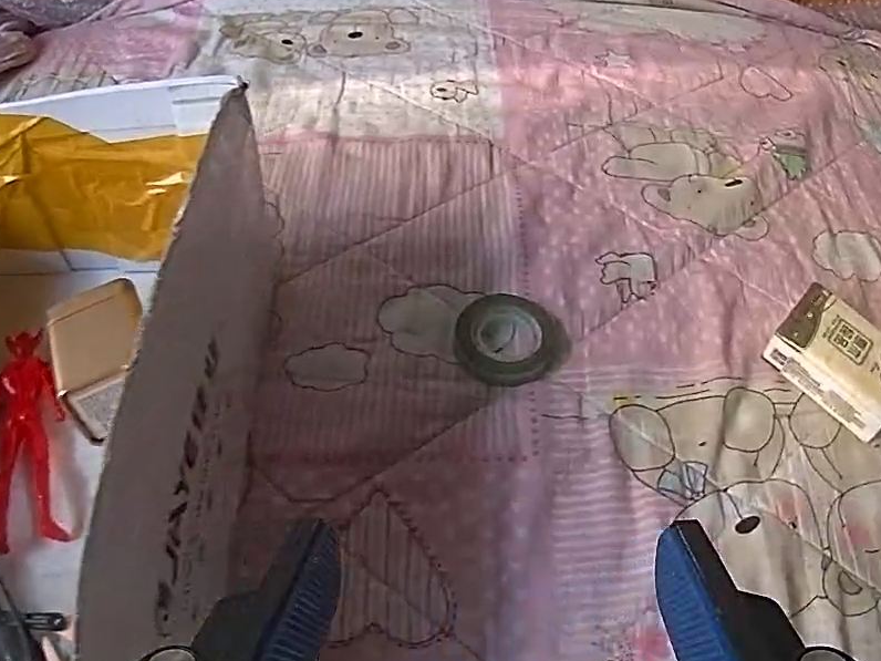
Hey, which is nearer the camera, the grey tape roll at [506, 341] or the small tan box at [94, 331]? The small tan box sits closer.
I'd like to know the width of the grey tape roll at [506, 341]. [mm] About 51 millimeters across.
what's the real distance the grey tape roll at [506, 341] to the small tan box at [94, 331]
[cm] It's about 19 centimeters.
